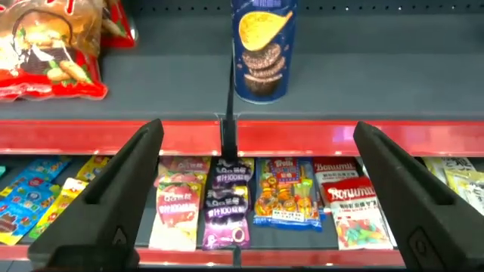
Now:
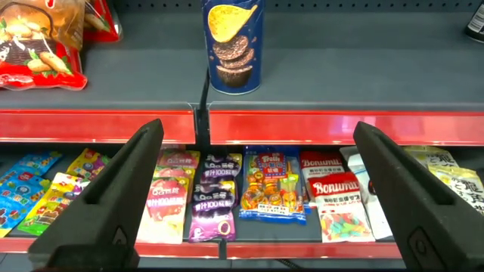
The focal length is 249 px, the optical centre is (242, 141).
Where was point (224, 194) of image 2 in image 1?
[237, 200]
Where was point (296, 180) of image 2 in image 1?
[310, 186]
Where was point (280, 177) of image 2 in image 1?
[293, 183]
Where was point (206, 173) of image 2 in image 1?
[218, 178]
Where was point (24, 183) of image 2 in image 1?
[34, 189]
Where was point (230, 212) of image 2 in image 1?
[244, 219]
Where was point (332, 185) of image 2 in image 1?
[347, 190]
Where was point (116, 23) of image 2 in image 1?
[132, 28]
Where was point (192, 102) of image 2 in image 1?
[219, 112]
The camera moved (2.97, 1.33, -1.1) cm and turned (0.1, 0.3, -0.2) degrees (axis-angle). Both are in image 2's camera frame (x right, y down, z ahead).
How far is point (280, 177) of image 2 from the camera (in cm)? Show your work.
In image 1: (293, 183)
Lens distortion: small
Without the rotation = (293, 183) rotated by (-0.1, -0.3, 0.2) degrees = (292, 184)
Shift in x = 292 − 280 = 12 px
Pixels from centre = 292 − 242 = 50 px
Depth = (focal length × move right − pixels from centre × move ahead) / shift = (249 × 2.97 − 50 × (-1.1)) / 12 = (739.53 − (-55)) / 12 = 794.53 / 12 = 66.2 cm
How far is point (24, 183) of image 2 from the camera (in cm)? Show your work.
In image 1: (34, 189)
Lens distortion: small
Without the rotation = (34, 189) rotated by (-0.1, -0.3, 0.2) degrees = (32, 189)
Shift in x = 32 − 24 = 8 px, too small to triangulate
Estimated depth ≈ 72.0 cm
